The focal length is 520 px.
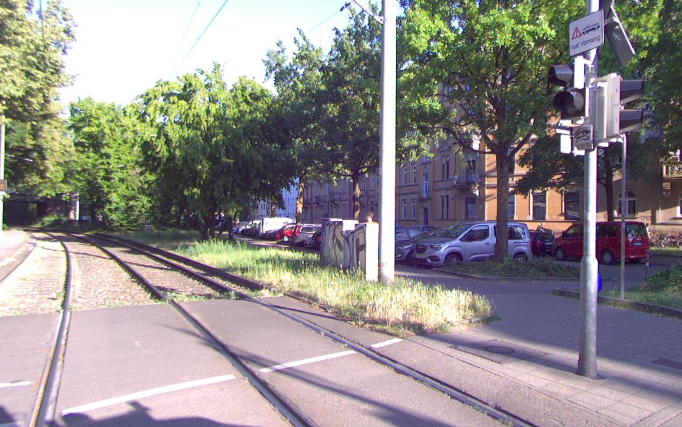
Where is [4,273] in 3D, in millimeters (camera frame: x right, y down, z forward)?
(-9179, 1587, 14513)

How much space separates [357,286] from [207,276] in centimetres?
702

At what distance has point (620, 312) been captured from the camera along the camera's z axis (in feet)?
28.3

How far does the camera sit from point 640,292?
10.7 m

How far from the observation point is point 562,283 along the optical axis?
13.3 metres

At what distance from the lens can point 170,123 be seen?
89.2ft

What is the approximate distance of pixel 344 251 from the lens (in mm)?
12289

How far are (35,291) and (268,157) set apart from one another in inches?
645

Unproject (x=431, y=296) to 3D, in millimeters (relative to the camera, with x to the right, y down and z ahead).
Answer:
(1409, 1233, 7987)

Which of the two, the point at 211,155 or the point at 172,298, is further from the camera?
the point at 211,155

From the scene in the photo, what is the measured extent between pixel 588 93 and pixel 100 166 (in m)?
52.1

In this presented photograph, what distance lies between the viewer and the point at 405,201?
189 feet

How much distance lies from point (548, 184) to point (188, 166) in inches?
973

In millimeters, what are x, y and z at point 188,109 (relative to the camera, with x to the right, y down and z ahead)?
(-7707, -5082, 26670)

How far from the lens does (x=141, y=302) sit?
10162 millimetres

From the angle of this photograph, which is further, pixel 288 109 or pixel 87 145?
pixel 87 145

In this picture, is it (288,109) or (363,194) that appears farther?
(363,194)

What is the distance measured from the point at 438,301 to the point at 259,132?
21.5m

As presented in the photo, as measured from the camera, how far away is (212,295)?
11110 millimetres

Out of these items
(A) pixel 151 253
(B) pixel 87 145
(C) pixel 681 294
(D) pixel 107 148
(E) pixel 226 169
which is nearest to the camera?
(C) pixel 681 294

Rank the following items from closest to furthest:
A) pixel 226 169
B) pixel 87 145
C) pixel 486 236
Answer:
pixel 486 236 → pixel 226 169 → pixel 87 145

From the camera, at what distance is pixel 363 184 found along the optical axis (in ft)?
227

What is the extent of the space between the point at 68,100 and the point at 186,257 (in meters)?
36.7
